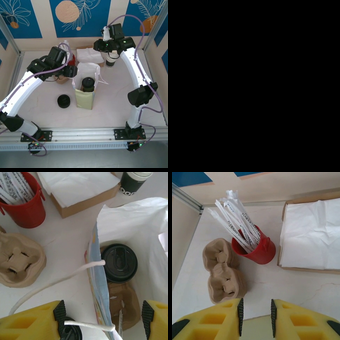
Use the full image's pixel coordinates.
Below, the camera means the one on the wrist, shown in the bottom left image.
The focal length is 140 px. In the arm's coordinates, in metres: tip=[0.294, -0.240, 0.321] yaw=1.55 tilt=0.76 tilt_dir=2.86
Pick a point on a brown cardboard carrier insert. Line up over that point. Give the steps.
Brown cardboard carrier insert: at (125, 306)
Spot straight below the gripper: (77, 298)
Gap right in the picture ~ 0.129 m
Gap up in the picture ~ -0.023 m
Picture right, in the arm's axes = (cos(yaw), sin(yaw)) = (cos(1.55), sin(1.55)) = (0.021, 1.000)
Picture up, in the arm's axes = (-sin(yaw), cos(yaw)) = (-1.000, 0.021)
Move = gap right * picture right + gap up * picture up = 0.129 * (0.021, 1.000) + (-0.023) * (-1.000, 0.021) = (0.026, 0.129) m
Goal = tip + move = (0.294, -0.240) + (0.026, 0.129) = (0.320, -0.111) m
Length of the move = sqrt(0.026**2 + 0.129**2) = 0.132 m
Already lined up (within 0.02 m)? 0.132 >= 0.02, so no
